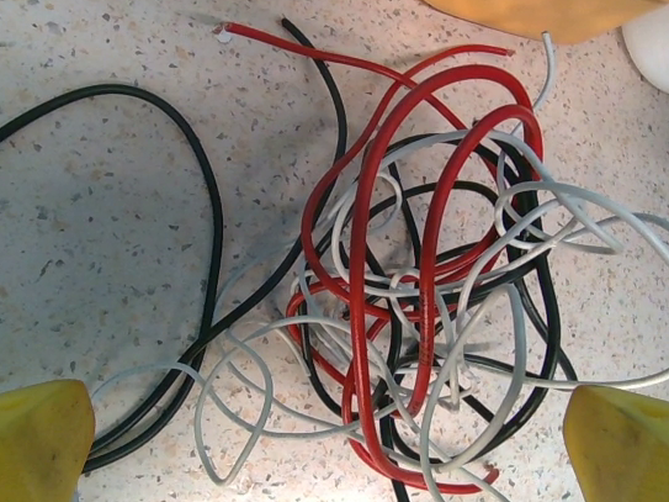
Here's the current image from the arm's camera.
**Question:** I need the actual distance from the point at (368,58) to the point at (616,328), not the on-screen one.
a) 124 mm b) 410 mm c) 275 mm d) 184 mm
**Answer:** d) 184 mm

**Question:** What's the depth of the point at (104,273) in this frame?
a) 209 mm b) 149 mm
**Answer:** b) 149 mm

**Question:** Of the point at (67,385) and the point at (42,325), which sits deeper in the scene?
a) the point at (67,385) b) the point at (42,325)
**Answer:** b) the point at (42,325)

